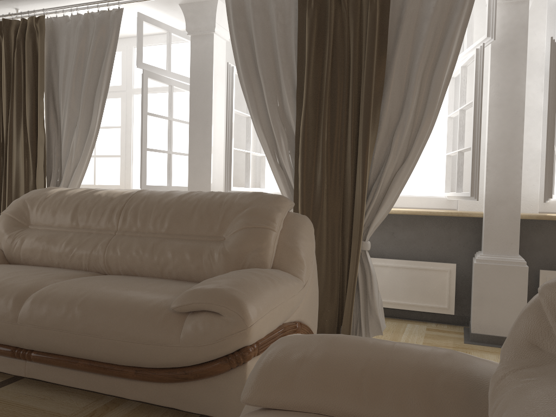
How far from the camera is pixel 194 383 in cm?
177

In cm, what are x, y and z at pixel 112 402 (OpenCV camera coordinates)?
(-70, 82, 202)

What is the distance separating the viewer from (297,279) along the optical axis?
223cm

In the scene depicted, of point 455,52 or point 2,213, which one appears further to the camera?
point 2,213

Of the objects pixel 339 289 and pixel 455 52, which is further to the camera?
pixel 339 289

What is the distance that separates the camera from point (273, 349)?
1.10 meters

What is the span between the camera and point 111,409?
1.96m

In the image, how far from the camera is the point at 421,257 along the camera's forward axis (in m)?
3.47

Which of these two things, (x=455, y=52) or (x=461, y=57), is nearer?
(x=455, y=52)

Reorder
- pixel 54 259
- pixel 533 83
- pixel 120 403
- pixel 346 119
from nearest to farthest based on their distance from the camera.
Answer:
pixel 120 403 < pixel 54 259 < pixel 346 119 < pixel 533 83

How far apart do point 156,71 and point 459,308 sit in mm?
2878

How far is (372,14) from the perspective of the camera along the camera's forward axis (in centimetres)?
275

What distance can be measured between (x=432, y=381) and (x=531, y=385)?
259 mm

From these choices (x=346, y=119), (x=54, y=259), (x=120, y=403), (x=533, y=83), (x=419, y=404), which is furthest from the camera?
(x=533, y=83)

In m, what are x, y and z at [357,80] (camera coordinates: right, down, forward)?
(0.46, -0.75, 2.83)

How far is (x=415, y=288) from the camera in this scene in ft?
11.1

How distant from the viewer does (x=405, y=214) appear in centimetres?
327

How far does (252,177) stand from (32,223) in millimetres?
1719

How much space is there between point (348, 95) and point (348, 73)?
13cm

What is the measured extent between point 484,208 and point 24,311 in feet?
8.57

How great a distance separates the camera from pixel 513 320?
2.89 metres

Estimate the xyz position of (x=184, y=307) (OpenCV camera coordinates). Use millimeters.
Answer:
(-341, 362, 1761)

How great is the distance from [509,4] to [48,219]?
9.87ft
